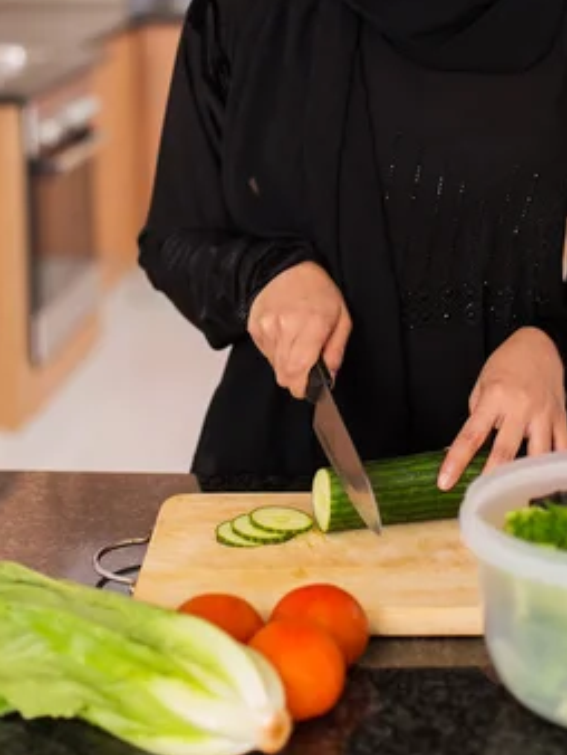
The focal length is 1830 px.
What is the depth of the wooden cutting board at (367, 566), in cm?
130.8
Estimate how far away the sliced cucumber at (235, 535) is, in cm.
136.0
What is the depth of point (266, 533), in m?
1.367
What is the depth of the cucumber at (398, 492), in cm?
138.7
